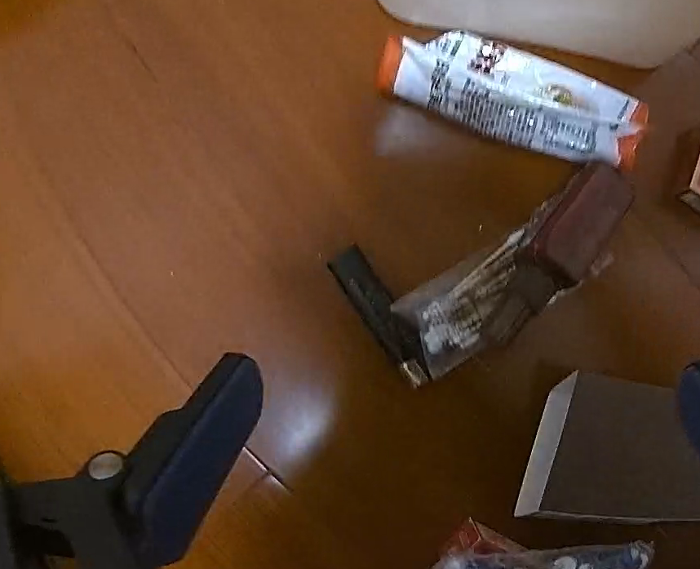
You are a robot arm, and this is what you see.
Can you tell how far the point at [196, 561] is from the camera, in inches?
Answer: The camera is 11.6 in from the point at [196, 561].
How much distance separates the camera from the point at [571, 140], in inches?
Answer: It's roughly 9.9 in from the lens.
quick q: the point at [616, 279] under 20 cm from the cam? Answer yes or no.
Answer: No
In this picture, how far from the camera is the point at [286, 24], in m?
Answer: About 0.303 m from the camera.
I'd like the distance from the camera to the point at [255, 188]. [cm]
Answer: 30.0 cm.
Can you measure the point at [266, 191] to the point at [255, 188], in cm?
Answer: Around 0.7 cm.
